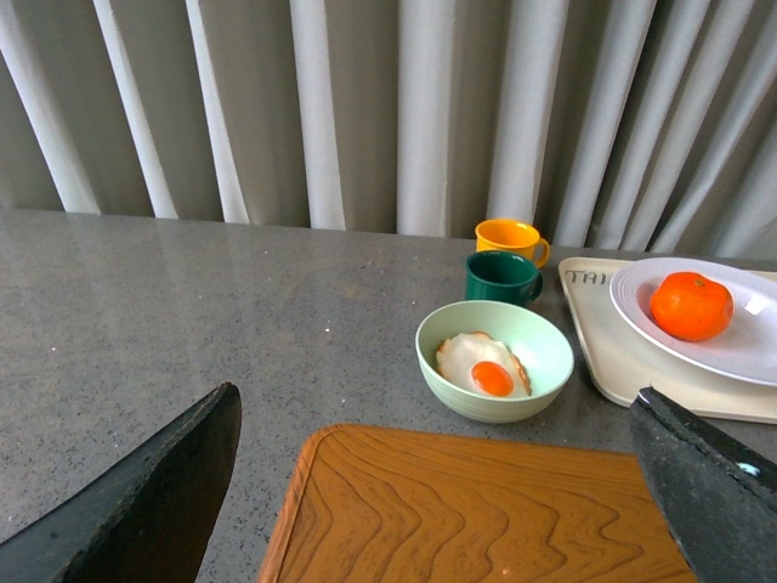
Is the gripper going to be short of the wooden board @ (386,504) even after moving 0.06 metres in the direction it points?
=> yep
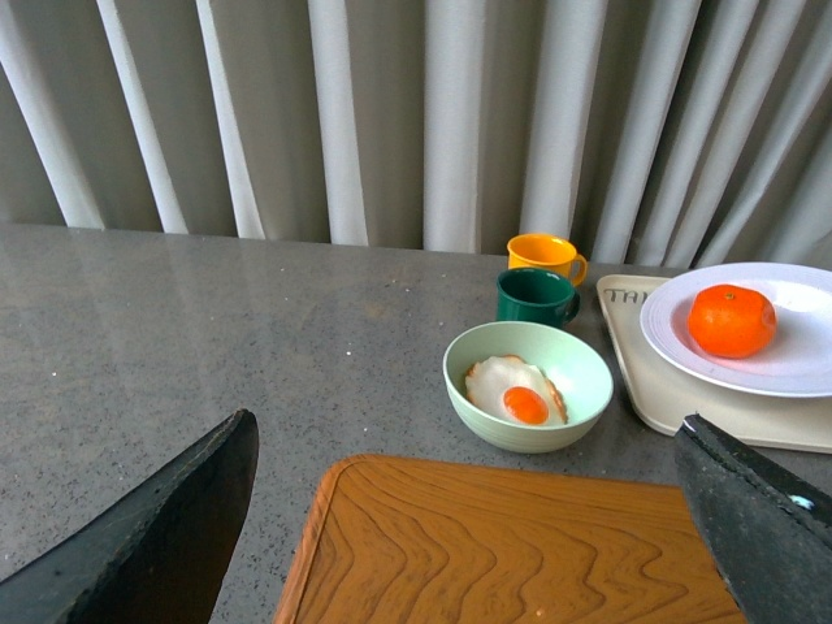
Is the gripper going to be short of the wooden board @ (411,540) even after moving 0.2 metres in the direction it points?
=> nope
